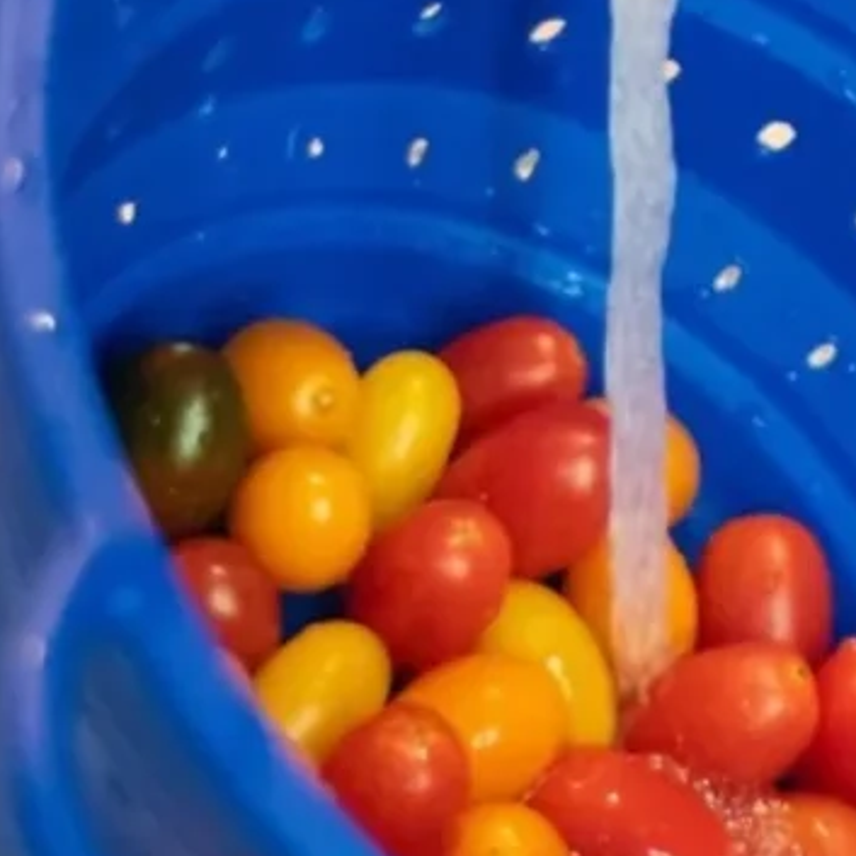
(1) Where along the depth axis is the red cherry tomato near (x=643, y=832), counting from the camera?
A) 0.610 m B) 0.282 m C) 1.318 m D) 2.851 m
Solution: A
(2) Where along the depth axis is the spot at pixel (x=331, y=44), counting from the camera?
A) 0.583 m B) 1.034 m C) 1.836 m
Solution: A
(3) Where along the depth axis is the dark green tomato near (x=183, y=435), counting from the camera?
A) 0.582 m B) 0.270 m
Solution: A
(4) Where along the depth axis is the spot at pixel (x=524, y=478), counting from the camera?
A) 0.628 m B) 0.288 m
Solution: A
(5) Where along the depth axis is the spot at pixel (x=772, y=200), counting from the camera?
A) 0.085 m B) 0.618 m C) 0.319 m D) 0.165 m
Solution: B
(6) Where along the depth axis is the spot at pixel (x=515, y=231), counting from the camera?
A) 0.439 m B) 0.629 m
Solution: B
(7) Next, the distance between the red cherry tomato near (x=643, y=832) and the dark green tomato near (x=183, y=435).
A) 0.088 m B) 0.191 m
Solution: A
